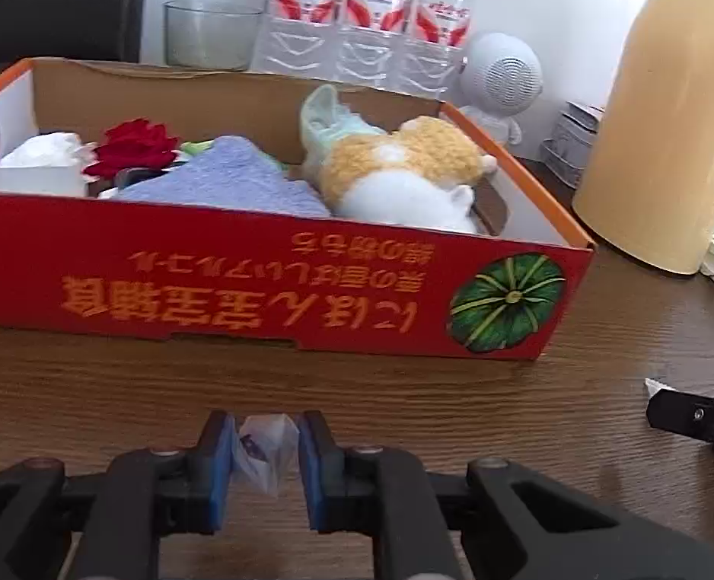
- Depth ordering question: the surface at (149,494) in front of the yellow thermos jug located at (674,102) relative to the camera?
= Yes
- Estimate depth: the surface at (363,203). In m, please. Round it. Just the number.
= 0.30
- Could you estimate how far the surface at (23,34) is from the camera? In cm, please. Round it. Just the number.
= 36
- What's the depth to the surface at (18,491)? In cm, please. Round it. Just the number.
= 8
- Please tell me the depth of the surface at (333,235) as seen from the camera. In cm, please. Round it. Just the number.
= 22
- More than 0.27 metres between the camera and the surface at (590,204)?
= Yes
